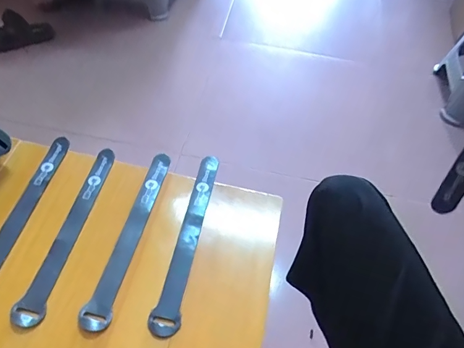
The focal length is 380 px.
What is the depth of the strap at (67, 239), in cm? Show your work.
Edges: (114, 155), (18, 328)
Actual size ≈ 19.1 cm
Apparent size = √((114 - 18)² + (328 - 155)²) = 198 px
Distance = focal length · actual size / apparent size = 380 · 19.1 / 198 = 36.7 cm
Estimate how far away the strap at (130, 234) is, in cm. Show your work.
Edges: (169, 159), (87, 332)
Actual size ≈ 18.5 cm
Apparent size = √((169 - 87)² + (332 - 159)²) = 191 px
Distance = focal length · actual size / apparent size = 380 · 18.5 / 191 = 36.8 cm
